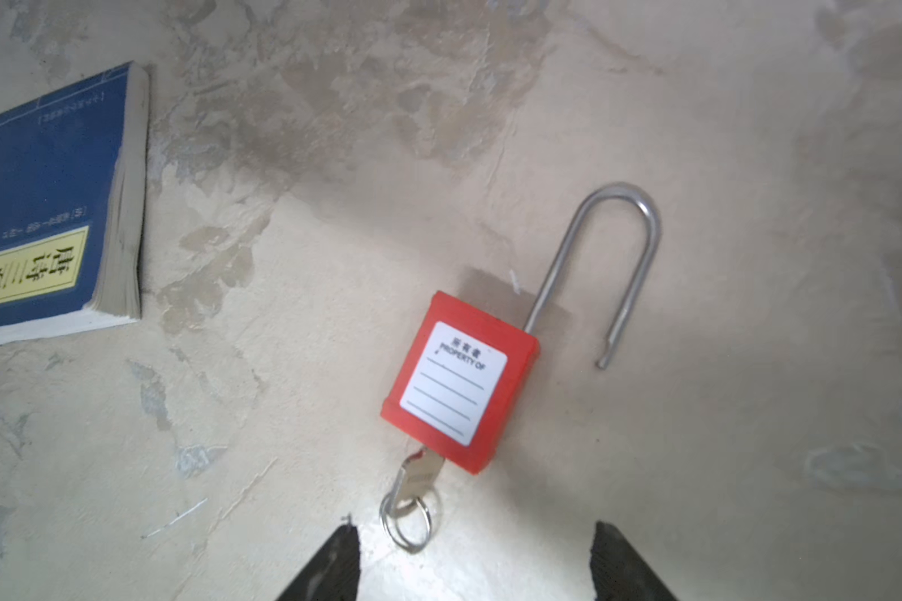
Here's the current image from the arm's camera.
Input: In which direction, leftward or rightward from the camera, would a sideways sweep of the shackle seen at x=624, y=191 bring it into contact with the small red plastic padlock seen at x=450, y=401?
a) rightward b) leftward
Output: b)
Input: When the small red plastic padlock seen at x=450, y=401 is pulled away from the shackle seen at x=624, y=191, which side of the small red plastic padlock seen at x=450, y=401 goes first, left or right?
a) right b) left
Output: b)
